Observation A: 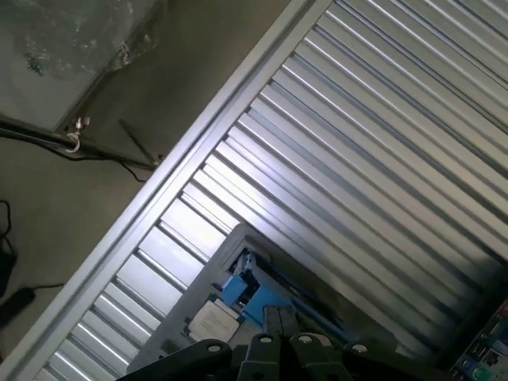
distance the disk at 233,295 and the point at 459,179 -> 29.7 centimetres
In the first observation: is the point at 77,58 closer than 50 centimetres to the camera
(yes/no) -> no
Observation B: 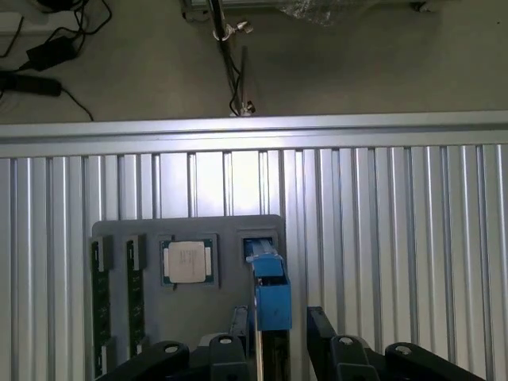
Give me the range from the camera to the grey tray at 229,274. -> 33.2 centimetres
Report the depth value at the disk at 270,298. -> 17.9 centimetres
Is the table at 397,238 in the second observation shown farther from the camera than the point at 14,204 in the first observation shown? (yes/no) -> no
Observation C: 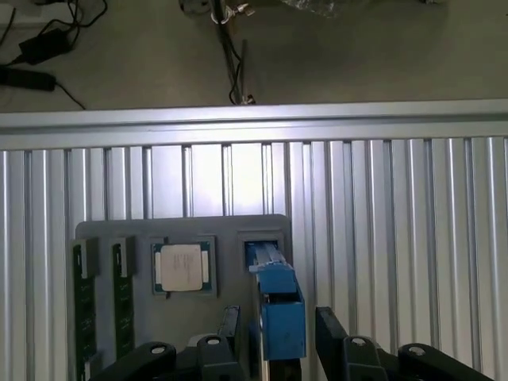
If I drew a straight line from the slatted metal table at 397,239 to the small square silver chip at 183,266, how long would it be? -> 20.6 centimetres
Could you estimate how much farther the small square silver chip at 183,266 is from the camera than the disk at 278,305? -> 13.9 centimetres
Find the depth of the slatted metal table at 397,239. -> 30.5 centimetres
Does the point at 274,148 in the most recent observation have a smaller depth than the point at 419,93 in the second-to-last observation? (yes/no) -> yes
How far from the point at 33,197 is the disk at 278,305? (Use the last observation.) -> 28.7 centimetres
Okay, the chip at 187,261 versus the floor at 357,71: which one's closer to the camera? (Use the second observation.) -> the chip
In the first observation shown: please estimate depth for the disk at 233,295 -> 17.7 centimetres
